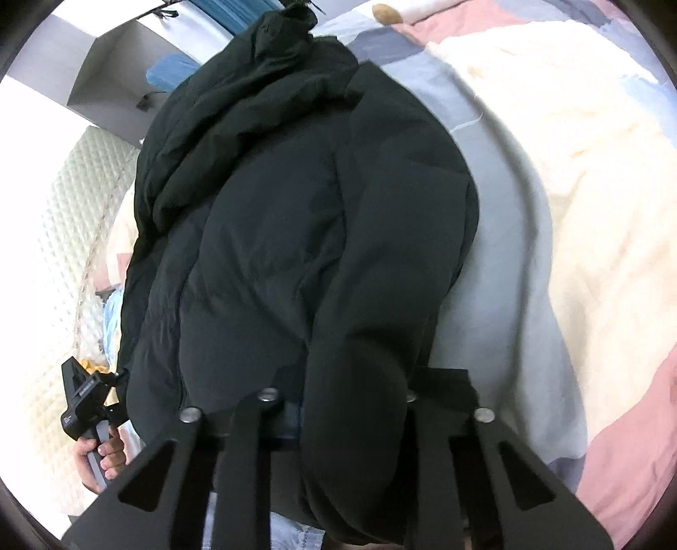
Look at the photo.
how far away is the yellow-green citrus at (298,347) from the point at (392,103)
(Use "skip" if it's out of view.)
skip
